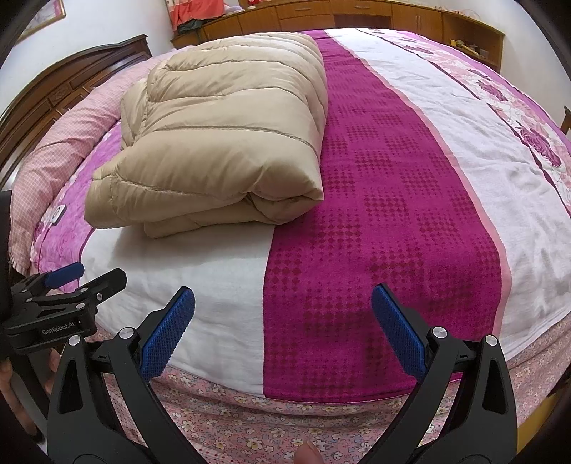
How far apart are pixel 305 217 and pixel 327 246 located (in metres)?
0.03

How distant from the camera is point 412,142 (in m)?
0.20

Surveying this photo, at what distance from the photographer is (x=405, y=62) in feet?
1.16

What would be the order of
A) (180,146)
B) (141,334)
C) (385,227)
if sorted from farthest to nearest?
(385,227) → (180,146) → (141,334)

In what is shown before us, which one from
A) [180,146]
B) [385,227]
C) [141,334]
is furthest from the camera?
[385,227]

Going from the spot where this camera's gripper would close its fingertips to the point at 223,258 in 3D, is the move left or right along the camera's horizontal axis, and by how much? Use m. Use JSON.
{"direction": "left", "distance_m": 0.045}

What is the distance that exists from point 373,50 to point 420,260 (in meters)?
0.65

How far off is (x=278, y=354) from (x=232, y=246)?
3.38 inches

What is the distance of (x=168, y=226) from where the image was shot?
0.18 meters

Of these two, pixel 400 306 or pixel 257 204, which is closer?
pixel 400 306

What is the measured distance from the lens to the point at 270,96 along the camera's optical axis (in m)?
0.13

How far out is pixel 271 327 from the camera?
0.13 m

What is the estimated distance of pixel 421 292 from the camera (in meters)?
0.12

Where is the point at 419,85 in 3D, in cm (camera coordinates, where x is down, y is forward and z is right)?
(-25.8, 27.3, 25.0)

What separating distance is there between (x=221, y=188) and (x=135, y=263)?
148 millimetres

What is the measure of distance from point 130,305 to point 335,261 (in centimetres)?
19.8

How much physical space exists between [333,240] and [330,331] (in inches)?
2.44

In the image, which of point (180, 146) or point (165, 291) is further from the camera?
point (165, 291)

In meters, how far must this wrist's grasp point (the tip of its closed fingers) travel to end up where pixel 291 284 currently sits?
0.008

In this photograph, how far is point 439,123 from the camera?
0.21 metres

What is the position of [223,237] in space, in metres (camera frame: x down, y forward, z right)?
(0.008, 0.170, -0.047)

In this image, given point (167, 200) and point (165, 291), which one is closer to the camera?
point (167, 200)

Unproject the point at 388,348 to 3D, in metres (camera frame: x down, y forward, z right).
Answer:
(0.074, 0.108, 0.066)

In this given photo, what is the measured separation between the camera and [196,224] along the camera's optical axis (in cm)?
17.6

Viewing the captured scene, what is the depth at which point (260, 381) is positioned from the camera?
118mm

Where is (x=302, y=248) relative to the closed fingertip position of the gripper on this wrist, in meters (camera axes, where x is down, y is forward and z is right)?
(-0.022, 0.019, 0.013)

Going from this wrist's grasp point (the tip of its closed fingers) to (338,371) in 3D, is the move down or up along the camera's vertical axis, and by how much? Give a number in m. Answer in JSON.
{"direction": "down", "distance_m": 0.053}
